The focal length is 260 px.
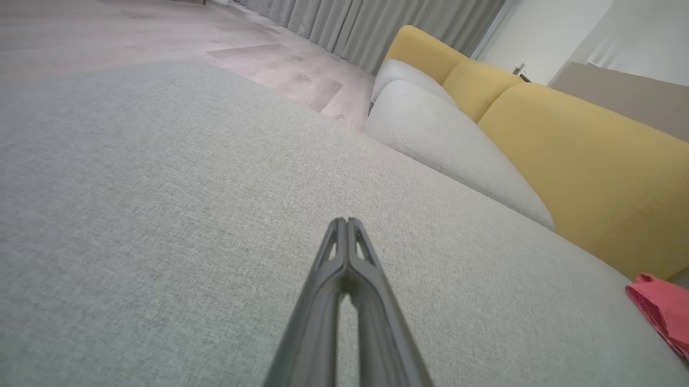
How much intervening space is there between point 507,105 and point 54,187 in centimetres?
166.4

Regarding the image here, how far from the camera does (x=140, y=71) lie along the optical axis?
30.3 cm

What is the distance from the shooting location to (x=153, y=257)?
14.6 centimetres

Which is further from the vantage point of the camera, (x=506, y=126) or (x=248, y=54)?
(x=248, y=54)

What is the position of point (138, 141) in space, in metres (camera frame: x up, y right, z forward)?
(0.051, -0.165, 0.205)

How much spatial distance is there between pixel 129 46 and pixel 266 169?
1420 mm

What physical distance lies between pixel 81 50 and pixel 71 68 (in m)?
0.177

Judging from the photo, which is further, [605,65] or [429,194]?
[605,65]

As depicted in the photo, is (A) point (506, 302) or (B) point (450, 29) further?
(B) point (450, 29)

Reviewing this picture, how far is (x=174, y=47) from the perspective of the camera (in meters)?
1.321

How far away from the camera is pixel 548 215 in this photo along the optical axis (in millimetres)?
715

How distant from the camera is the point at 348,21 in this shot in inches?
122.80

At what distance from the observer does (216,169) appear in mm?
214

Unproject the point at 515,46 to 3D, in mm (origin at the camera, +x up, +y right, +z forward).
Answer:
(1351, 1462, 2176)

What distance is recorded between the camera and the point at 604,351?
25.3 centimetres

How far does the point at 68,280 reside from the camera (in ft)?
0.400

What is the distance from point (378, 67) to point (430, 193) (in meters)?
3.477

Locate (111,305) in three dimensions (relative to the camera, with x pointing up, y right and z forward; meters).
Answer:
(-0.049, -0.114, 0.123)

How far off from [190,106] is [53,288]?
21.4 cm

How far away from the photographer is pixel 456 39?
3.056 m

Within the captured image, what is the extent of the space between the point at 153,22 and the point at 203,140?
1.853 metres

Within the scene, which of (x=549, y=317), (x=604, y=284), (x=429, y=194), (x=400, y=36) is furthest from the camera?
(x=400, y=36)

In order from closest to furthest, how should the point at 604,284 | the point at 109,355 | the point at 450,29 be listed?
the point at 109,355, the point at 604,284, the point at 450,29
